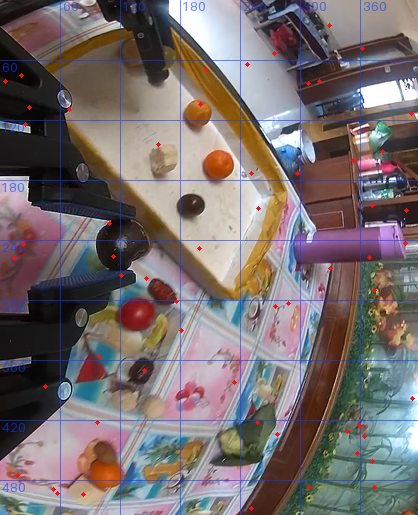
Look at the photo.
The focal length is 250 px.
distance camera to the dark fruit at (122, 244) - 4.4 in
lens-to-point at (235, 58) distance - 68.6 in
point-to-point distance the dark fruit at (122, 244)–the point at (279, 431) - 19.3 in
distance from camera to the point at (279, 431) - 15.4 in
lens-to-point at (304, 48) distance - 104.6 in
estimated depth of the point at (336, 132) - 66.9 in
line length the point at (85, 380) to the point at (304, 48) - 179.6 in
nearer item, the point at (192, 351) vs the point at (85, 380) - the point at (85, 380)
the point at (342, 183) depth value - 51.7 in
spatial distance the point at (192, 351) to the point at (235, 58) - 97.5 in
